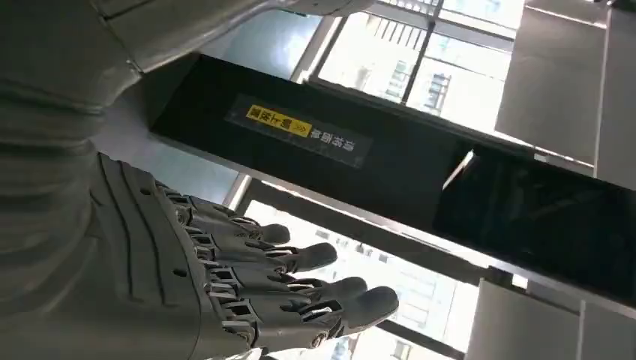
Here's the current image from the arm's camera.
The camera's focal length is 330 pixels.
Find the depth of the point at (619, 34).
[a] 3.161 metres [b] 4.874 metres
a
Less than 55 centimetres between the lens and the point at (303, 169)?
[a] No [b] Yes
b
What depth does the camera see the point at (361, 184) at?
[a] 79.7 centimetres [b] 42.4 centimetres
b
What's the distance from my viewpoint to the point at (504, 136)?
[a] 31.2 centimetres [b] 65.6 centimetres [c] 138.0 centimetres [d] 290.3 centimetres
d
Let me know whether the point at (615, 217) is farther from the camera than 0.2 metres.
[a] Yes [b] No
a
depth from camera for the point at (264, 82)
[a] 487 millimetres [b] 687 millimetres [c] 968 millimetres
a
